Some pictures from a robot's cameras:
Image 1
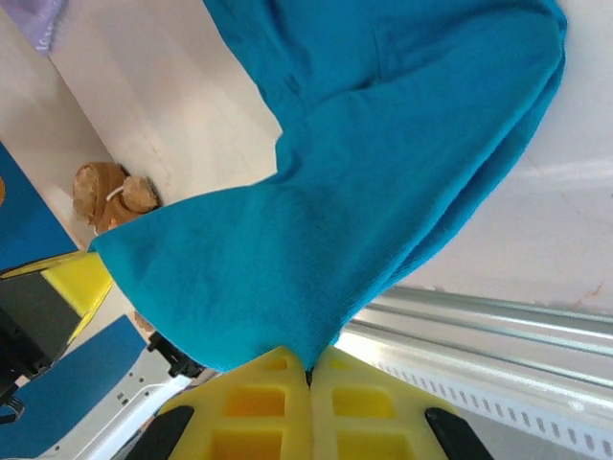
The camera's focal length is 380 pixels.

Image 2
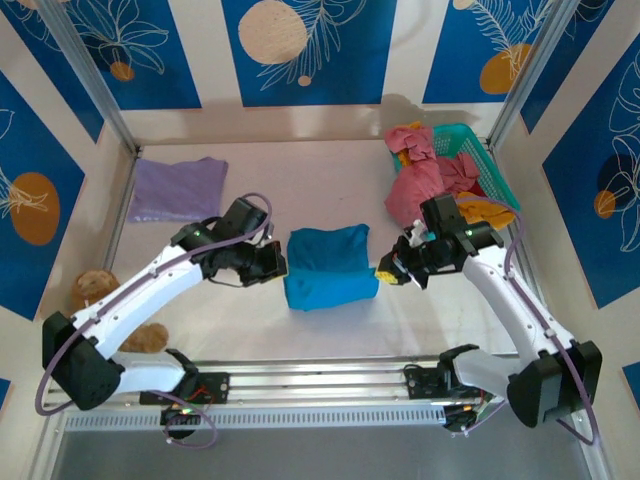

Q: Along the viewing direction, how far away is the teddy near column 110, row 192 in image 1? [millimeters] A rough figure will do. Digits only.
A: 629
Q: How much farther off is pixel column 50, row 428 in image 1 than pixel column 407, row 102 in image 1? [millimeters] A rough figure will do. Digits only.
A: 406
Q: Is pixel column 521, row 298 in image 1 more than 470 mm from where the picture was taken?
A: no
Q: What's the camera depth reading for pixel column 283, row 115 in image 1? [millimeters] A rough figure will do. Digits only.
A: 289
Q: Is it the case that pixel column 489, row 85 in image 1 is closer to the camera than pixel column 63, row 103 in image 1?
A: yes
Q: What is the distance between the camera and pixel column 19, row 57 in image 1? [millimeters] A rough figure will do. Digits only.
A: 648
